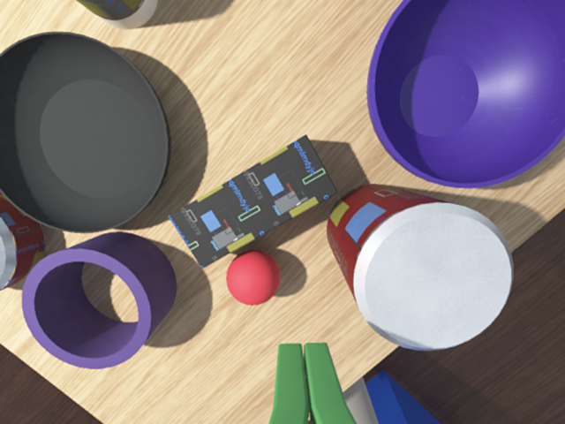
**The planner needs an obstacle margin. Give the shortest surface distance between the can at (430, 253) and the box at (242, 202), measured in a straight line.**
approx. 0.5in

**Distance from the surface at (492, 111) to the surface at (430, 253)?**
approx. 6.0in

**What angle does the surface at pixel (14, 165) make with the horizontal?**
approx. 51°

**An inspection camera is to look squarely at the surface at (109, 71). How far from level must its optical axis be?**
approx. 56°

